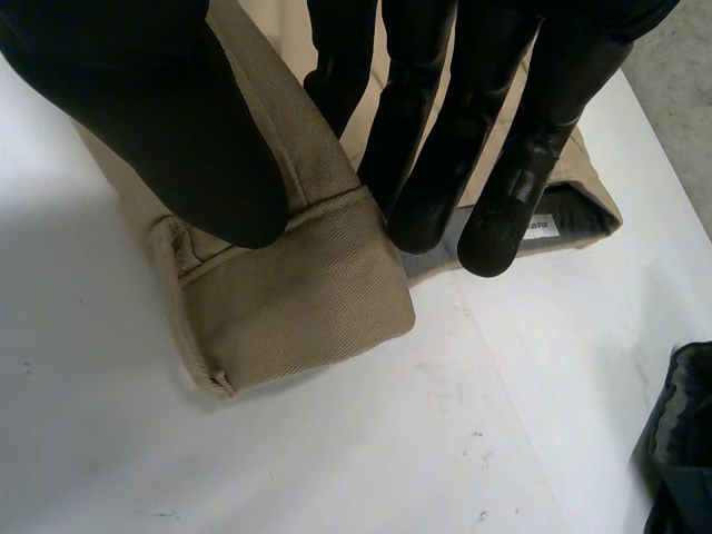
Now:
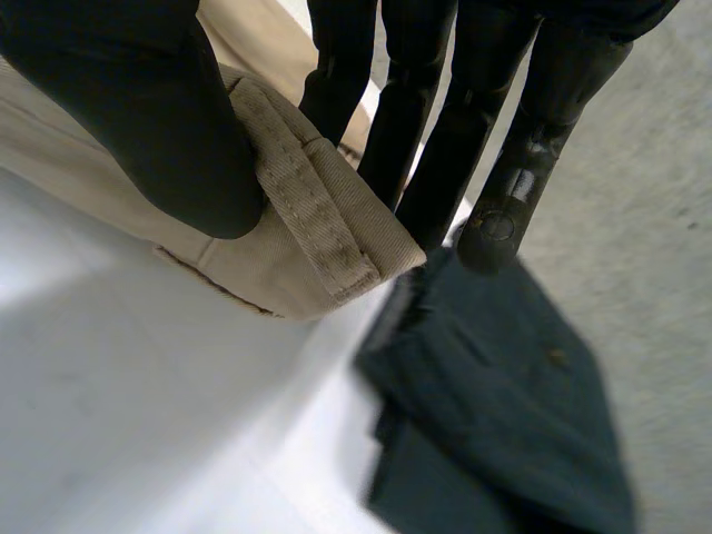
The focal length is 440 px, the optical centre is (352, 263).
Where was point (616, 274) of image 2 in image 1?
out of view
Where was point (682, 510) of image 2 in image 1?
out of view
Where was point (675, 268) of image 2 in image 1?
out of view
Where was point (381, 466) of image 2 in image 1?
out of view
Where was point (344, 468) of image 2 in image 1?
out of view
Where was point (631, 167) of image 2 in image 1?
out of view
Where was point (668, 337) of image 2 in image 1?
out of view
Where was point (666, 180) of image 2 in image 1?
out of view
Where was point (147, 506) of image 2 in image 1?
out of view
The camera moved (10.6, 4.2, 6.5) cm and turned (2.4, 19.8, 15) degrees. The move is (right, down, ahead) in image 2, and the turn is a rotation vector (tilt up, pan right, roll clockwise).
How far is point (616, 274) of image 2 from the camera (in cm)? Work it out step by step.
Same point in image 1: out of view, so can't triangulate
Estimated depth ≈ 61.2 cm
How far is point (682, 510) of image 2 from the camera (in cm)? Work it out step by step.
Same point in image 1: out of view, so can't triangulate
Estimated depth ≈ 70.0 cm
